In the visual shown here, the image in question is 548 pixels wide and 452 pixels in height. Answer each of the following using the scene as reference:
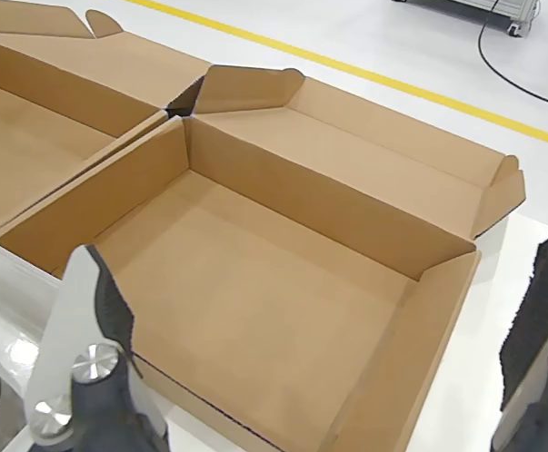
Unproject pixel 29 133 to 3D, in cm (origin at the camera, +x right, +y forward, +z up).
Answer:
(-28.3, 55.2, 10.7)

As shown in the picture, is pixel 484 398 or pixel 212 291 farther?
pixel 212 291

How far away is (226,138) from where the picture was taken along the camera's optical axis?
1.521 feet

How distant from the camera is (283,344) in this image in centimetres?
36.8

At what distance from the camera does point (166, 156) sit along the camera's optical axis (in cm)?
47.4

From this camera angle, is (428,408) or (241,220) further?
(241,220)

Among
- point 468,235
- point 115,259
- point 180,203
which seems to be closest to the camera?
point 468,235

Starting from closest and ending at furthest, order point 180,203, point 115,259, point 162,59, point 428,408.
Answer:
point 428,408
point 115,259
point 180,203
point 162,59

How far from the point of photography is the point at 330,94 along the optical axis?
63.2 centimetres

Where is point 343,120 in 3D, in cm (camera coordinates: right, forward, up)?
(9.5, 61.2, 15.1)

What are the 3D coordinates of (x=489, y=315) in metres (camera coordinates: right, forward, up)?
(0.200, 0.383, -0.086)

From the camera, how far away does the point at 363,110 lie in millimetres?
611

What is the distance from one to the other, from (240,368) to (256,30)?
2177mm

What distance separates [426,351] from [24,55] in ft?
1.813

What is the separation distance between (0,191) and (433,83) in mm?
1892

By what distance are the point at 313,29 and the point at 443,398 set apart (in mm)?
2300

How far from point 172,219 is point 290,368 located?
20.1 cm

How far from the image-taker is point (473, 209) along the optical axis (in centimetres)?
45.3

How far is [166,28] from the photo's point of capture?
7.058 feet

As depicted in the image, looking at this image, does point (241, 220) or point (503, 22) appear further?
point (503, 22)

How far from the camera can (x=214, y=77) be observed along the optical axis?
1.592 ft

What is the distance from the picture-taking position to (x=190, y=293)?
1.322ft

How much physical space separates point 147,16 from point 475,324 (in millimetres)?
2319
